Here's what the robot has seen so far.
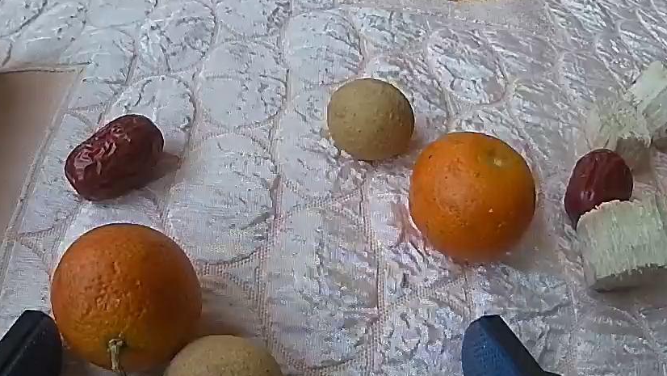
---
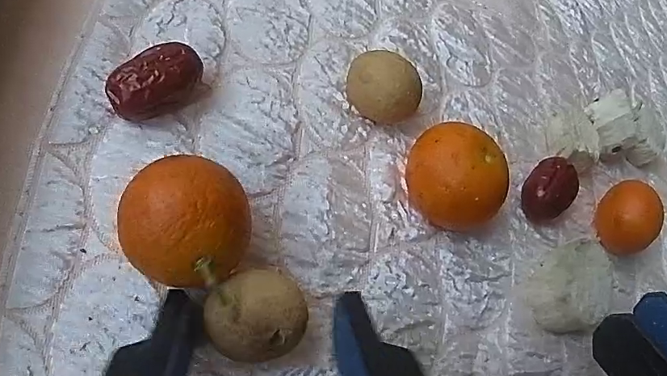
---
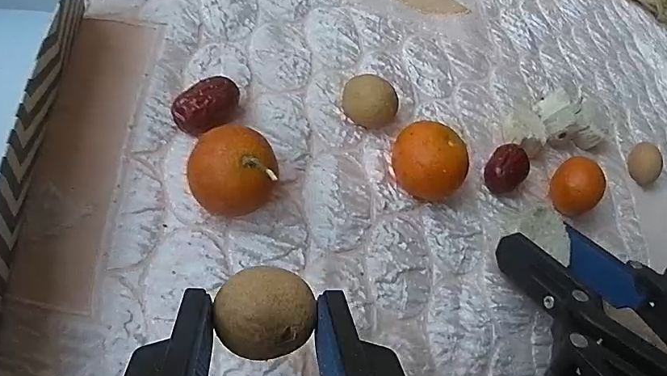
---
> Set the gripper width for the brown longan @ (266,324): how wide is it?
approx. 25 millimetres
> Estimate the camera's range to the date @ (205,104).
approx. 192 millimetres
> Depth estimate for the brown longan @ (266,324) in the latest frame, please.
approx. 111 millimetres
